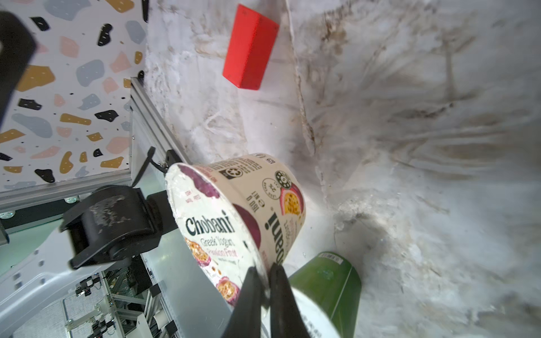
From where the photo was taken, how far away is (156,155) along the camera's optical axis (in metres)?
0.41

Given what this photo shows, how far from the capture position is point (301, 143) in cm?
18.2

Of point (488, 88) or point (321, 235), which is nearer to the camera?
point (488, 88)

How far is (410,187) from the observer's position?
0.434 feet

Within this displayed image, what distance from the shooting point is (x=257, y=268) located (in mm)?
81

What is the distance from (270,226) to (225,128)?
0.613 ft

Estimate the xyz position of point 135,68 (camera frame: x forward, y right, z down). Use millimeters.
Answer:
(427, -294, -211)

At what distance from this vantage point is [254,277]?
0.08 m

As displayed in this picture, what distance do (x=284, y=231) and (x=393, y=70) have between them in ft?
0.40

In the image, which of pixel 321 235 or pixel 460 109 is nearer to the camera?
pixel 460 109

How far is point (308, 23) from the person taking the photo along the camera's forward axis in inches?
6.20

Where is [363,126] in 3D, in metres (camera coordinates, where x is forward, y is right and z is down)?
(0.145, 0.074, -0.030)

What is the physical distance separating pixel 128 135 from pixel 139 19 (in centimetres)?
27.9

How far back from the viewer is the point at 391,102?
0.428 feet

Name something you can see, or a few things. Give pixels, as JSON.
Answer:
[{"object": "Chobani cup", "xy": [234, 223]}]

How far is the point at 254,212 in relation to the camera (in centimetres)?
8.6

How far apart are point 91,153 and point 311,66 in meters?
0.60

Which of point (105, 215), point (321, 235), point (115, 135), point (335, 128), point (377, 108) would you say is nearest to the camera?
point (377, 108)
